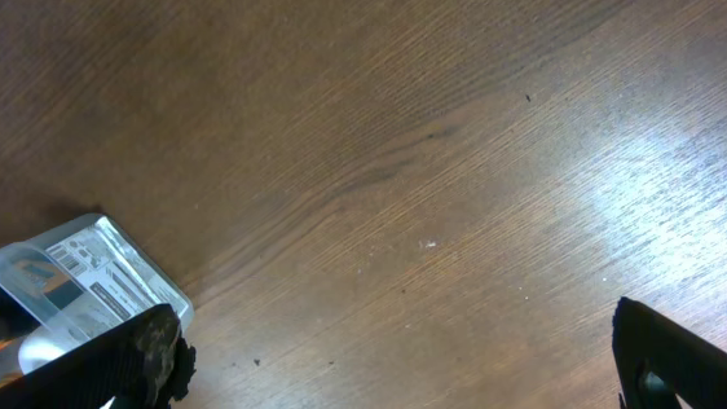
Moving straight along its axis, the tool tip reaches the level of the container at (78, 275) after 5 in.
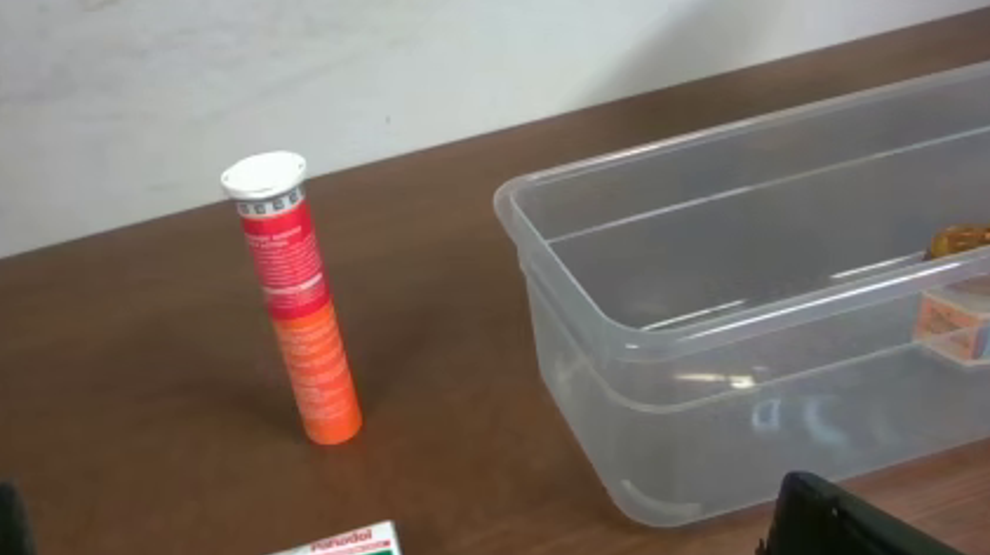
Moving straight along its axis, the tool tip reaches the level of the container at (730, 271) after 11 in.
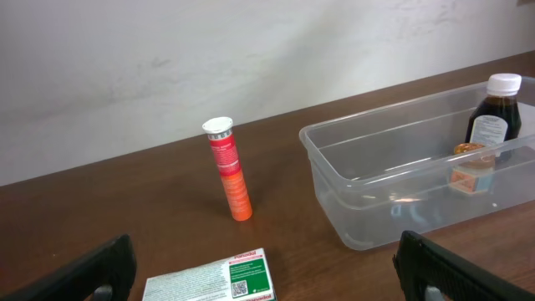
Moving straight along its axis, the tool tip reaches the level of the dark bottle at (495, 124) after 10 in.
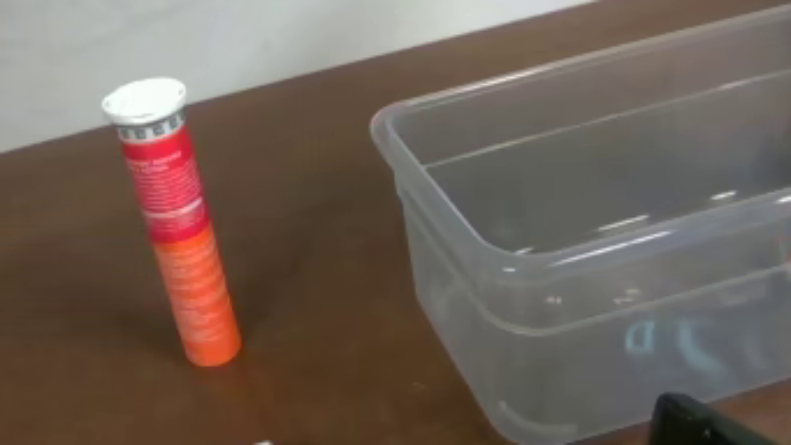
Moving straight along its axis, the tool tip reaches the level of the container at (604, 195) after 11 in.
